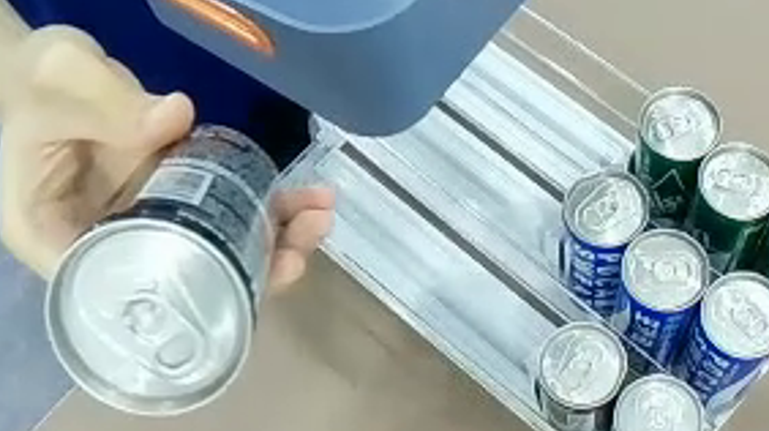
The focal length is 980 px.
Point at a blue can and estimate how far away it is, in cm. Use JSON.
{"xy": [666, 268], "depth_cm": 55.7}
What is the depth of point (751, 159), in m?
0.577
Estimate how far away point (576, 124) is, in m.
0.750
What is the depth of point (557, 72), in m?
0.771
